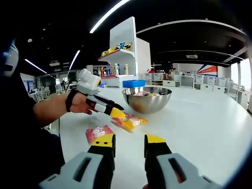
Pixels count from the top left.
How much further from the lens than the point at (152, 100) is the point at (130, 61)? No need to be exact. Answer in a sentence. -> The additional distance from the camera to the point at (130, 61), beyond the point at (152, 100), is 103cm.
Not the pixel distance, the real one: how far is the point at (125, 140) from the separate pink packet at (99, 132)? No need to be exact. Answer in a sentence. -> The Euclidean distance from the point at (125, 140) to the separate pink packet at (99, 132) measures 7cm.
what depth is the separate pink packet at (99, 132) at
No need to be exact. Answer in a sentence. -> The depth of the separate pink packet at (99, 132) is 19cm.
which one is more distant the point at (125, 140) or the point at (118, 62)
Answer in a sentence. -> Between the point at (125, 140) and the point at (118, 62), the greater distance from the camera belongs to the point at (118, 62).
